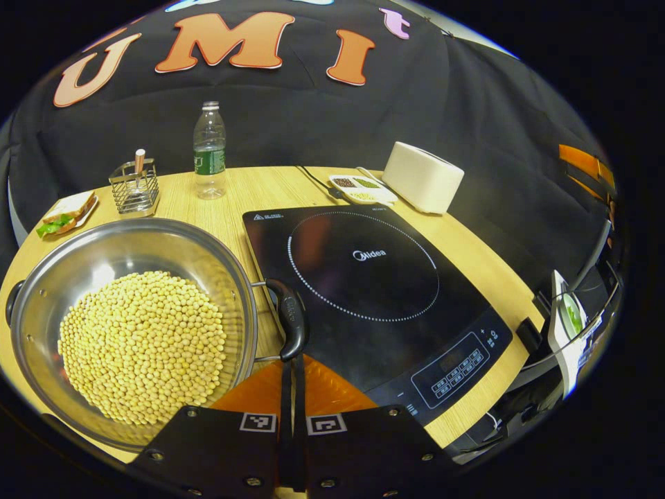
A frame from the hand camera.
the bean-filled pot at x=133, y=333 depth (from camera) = 13.3 centimetres.
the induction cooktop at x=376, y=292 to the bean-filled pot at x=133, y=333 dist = 25.3 centimetres.
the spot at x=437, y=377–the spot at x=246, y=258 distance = 27.7 centimetres.
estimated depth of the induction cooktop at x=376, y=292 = 22.3 centimetres.
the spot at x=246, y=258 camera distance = 28.0 centimetres.
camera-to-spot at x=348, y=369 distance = 15.1 centimetres.
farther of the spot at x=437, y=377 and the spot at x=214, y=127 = The spot at x=214, y=127.
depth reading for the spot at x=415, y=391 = 14.4 centimetres.
